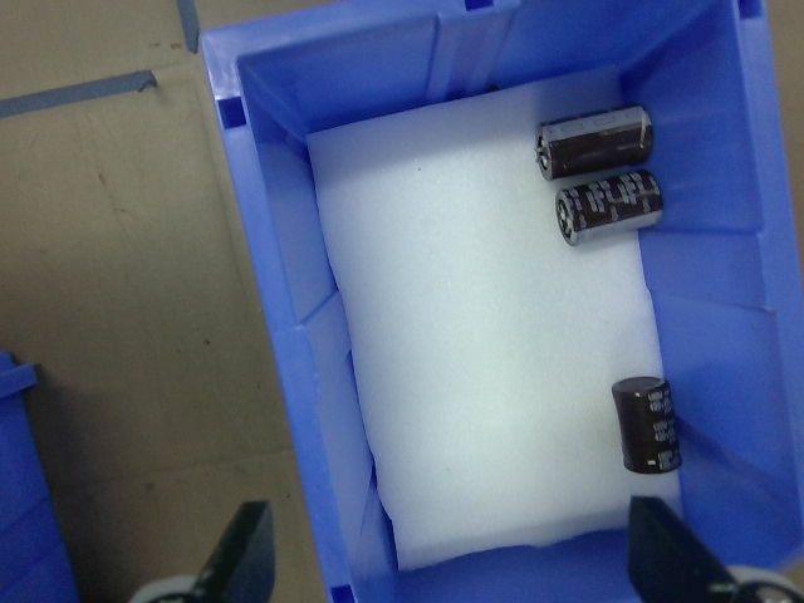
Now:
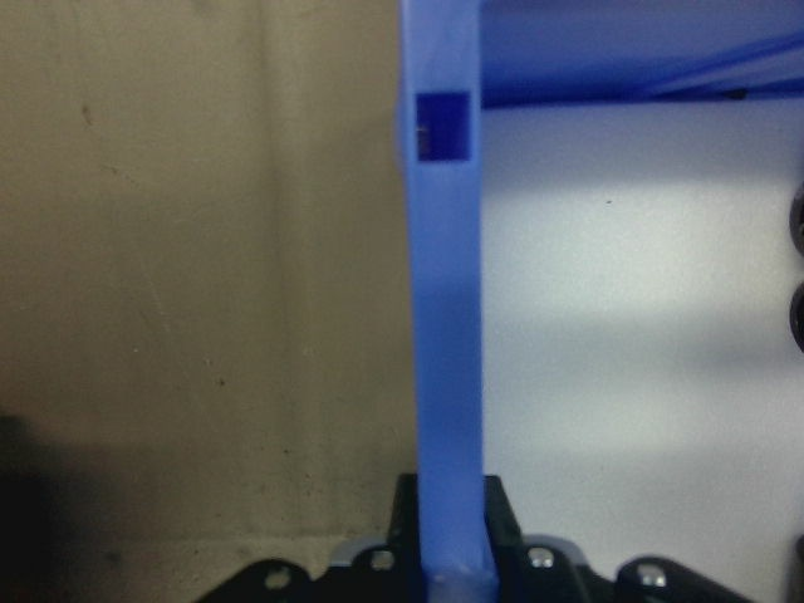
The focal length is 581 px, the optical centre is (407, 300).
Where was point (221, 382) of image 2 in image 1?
[208, 343]
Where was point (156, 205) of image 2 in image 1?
[150, 228]
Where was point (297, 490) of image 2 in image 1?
[271, 416]
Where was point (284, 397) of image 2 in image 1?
[251, 347]
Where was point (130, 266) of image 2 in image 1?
[138, 271]
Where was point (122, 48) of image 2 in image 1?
[118, 134]
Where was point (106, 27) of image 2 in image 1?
[107, 123]
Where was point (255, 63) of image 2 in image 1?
[199, 129]
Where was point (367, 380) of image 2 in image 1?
hidden
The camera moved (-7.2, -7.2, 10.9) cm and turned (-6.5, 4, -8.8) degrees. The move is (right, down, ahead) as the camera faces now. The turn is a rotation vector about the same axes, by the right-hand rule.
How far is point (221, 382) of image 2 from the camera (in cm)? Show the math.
Same point in image 1: (208, 343)
Lens distortion: small
Corrected for the turn = (208, 343) rotated by (6.5, -4, 8.8) degrees = (162, 242)
Parallax in y = 242 − 382 = -140 px
Pixels from centre = 242 − 300 = -58 px
Depth = (focal length × move down − pixels from centre × move ahead) / parallax = (581 × (-7.2) − (-58) × 10.9) / (-140) = (-4183.2 − (-632.2)) / (-140) = -3551 / (-140) = 25.4 cm
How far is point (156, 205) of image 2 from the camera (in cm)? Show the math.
Same point in image 1: (150, 228)
Lens distortion: small
Corrected for the turn = (150, 228) rotated by (6.5, -4, 8.8) degrees = (113, 112)
Parallax in y = 112 − 205 = -93 px
Pixels from centre = 112 − 300 = -188 px
Depth = (focal length × move down − pixels from centre × move ahead) / parallax = (581 × (-7.2) − (-188) × 10.9) / (-93) = (-4183.2 − (-2049.2)) / (-93) = -2134 / (-93) = 22.9 cm
